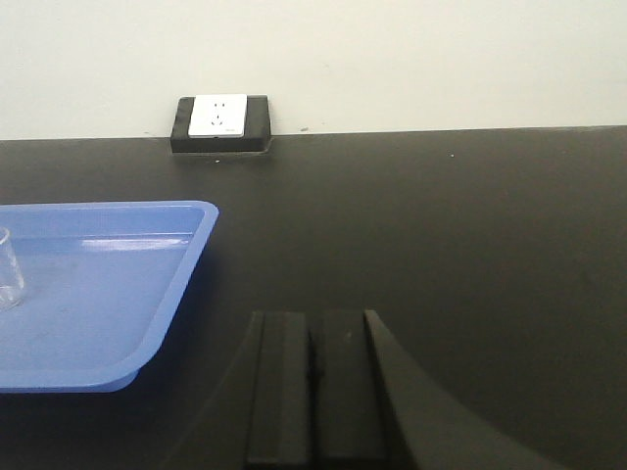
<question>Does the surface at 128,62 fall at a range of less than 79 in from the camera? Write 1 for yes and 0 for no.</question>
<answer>1</answer>
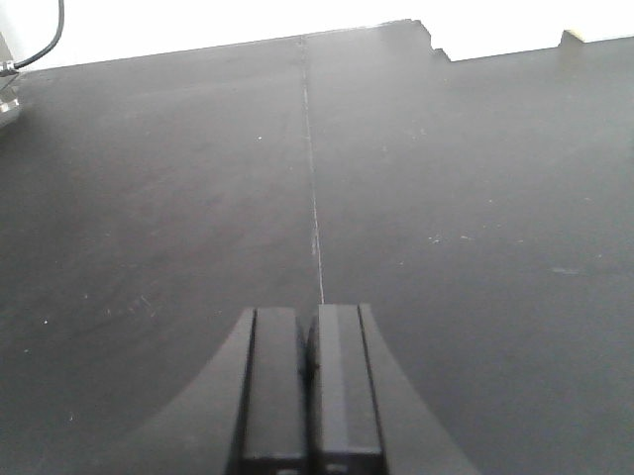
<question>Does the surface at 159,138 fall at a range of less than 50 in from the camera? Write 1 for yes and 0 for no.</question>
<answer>1</answer>
